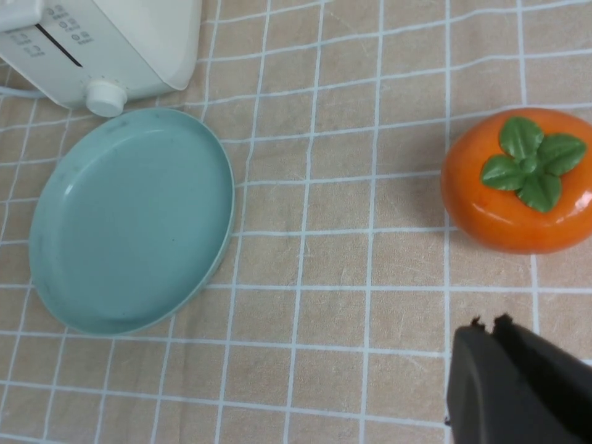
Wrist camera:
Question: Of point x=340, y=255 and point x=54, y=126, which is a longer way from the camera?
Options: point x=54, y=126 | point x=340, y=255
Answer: point x=54, y=126

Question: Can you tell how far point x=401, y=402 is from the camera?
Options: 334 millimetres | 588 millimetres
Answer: 334 millimetres

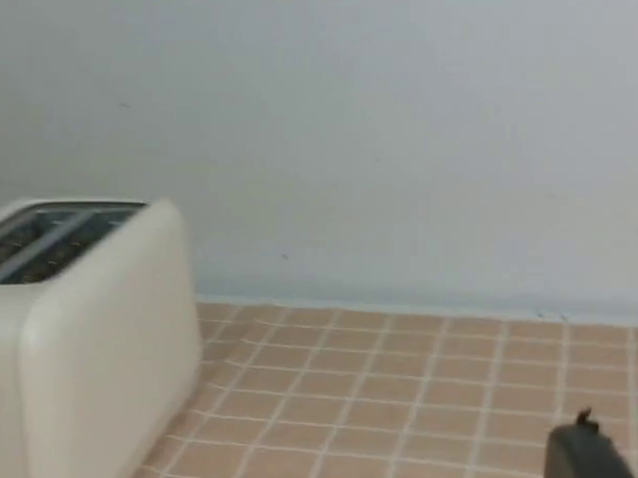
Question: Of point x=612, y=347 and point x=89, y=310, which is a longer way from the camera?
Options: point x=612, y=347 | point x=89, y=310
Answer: point x=612, y=347

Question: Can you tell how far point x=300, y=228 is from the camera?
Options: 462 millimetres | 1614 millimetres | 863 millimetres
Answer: 863 millimetres

